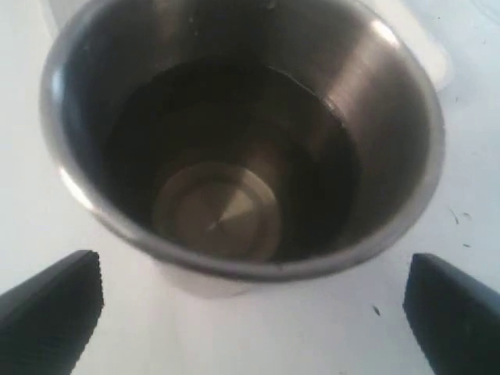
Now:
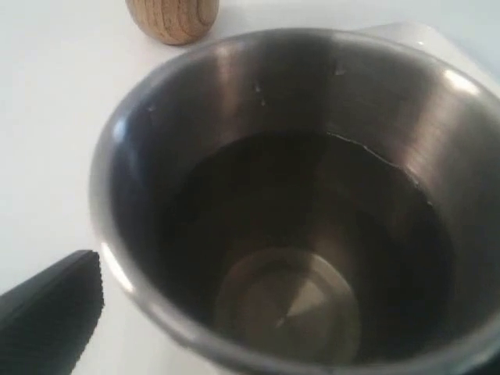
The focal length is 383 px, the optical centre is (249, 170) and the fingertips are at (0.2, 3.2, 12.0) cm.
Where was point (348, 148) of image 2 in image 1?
[277, 78]
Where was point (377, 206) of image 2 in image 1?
[302, 128]
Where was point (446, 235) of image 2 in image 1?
[354, 154]
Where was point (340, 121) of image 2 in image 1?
[270, 52]
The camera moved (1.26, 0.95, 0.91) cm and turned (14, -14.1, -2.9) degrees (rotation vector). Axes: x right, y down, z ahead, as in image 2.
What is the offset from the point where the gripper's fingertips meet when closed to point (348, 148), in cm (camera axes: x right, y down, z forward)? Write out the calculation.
In image 1: (277, 78)
Lens distortion: small
Corrected for the turn = (277, 78) rotated by (-14, 14.1, 2.9) degrees = (376, 176)
Disparity in x = 376 - 348 = 28 px
Pixels from centre = 376 - 249 = 127 px
Depth = (focal length × move right - pixels from centre × move ahead) / disparity = (383 × 1.26 - 127 × 0.91) / 28 = (482.58 - 115.57) / 28 = 367.01 / 28 = 13.1 cm
Right of the camera = (x - centre x) × depth / focal length = (348 - 249) × 13.1 / 383 = 3.4 cm
Down from the camera = (y - centre y) × depth / focal length = (148 - 170) × 13.1 / 383 = -0.8 cm
Offset = (right, down, depth) - fingertips = (3.4, -0.8, 13.1) - (0.2, 3.2, 12.0) = (3.2, -4.0, 1.1) cm
Between the fingers? no
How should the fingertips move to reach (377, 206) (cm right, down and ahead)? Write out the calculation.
In image 1: (302, 128)
Lens distortion: small
Corrected for the turn = (302, 128) rotated by (-14, 14.1, 2.9) degrees = (404, 228)
Disparity in x = 404 - 377 = 27 px
Pixels from centre = 404 - 249 = 155 px
Depth = (focal length × move right - pixels from centre × move ahead) / disparity = (383 × 1.26 - 155 × 0.91) / 27 = (482.58 - 141.05) / 27 = 341.53 / 27 = 12.6 cm
Right of the camera = (x - centre x) × depth / focal length = (377 - 249) × 12.6 / 383 = 4.2 cm
Down from the camera = (y - centre y) × depth / focal length = (206 - 170) × 12.6 / 383 = 1.2 cm
Offset = (right, down, depth) - fingertips = (4.2, 1.2, 12.6) - (0.2, 3.2, 12.0) = (4.0, -2.0, 0.6) cm
Between the fingers? maybe
